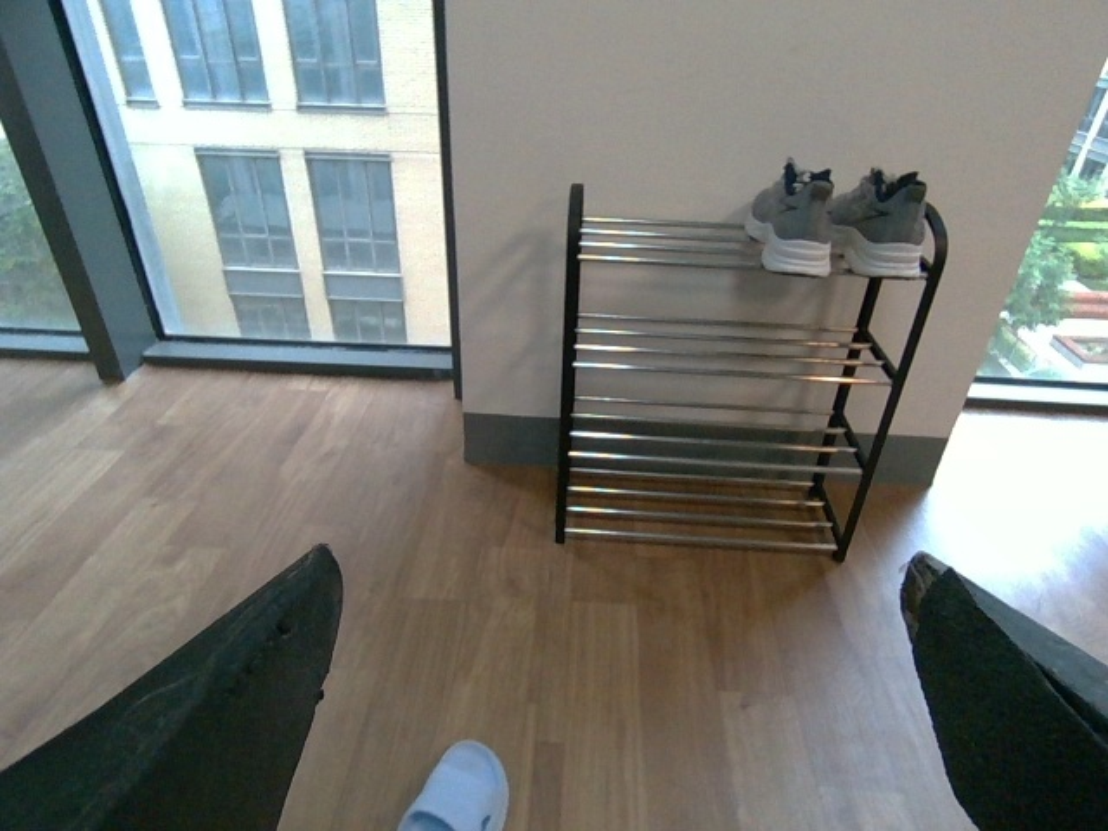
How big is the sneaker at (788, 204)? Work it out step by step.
Physical size ≈ 13.7 cm
Opposite edges: (787, 271), (789, 159)
Size in pixels = √((789 - 787)² + (271 - 159)²) = 112 px
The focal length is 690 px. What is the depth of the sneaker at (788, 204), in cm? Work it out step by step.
Depth = focal length × physical size / size in pixels = 690 × 13.7 / 112 = 84.4 cm
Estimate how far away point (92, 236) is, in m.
1.565
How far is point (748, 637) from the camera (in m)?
0.928
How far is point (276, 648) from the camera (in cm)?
8.0
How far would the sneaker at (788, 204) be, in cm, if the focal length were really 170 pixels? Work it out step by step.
Depth = focal length × physical size / size in pixels = 170 × 13.7 / 112 = 20.8 cm
